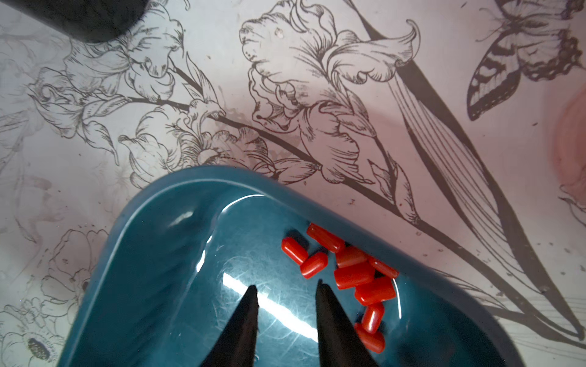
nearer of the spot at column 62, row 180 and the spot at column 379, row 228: the spot at column 379, row 228
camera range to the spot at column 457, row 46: 119 mm
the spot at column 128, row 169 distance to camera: 154 mm
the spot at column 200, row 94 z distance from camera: 142 mm
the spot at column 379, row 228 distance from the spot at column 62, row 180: 240 mm
